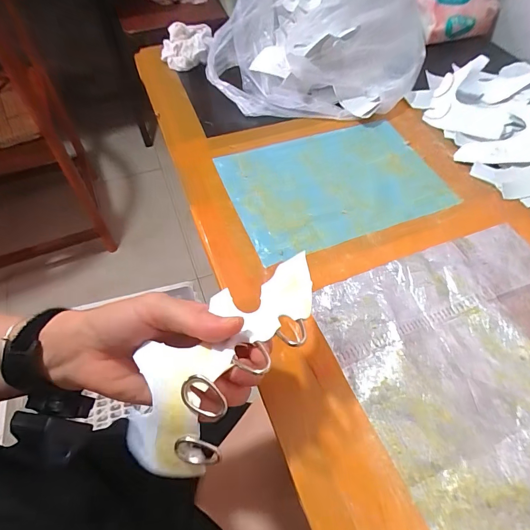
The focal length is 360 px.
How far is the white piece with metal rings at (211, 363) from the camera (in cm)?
23.4
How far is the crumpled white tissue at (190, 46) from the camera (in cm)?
54.5
